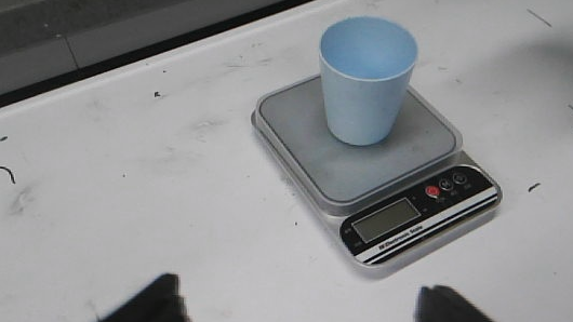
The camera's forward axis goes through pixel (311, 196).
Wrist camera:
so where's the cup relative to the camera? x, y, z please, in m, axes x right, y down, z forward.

[0.048, -0.118, 0.437]

